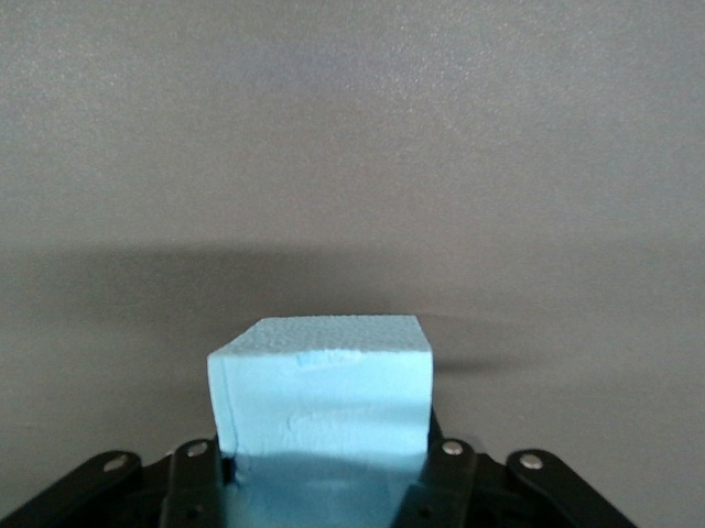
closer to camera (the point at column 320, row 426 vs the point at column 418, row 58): The point at column 320, row 426.
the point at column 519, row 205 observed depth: 0.164 meters.
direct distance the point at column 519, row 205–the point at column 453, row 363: 0.069 meters.
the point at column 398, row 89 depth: 0.154 meters.
